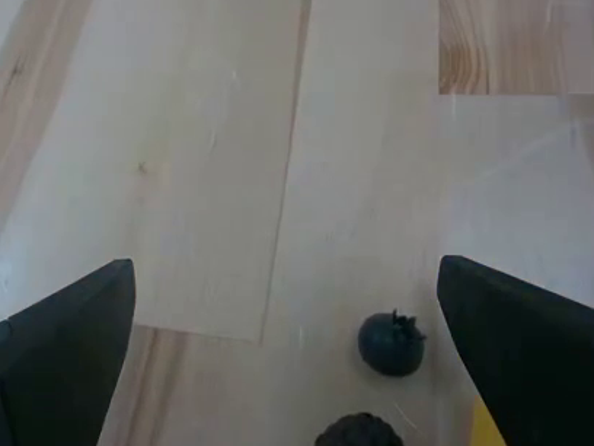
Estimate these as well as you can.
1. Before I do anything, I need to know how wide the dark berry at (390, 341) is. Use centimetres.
1.6 centimetres
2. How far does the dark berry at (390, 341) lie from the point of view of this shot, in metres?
The camera is 0.112 metres from the dark berry at (390, 341).
